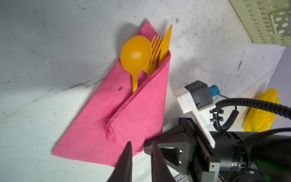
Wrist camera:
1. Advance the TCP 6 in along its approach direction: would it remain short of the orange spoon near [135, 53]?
no
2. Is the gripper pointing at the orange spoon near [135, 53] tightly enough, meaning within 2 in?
no
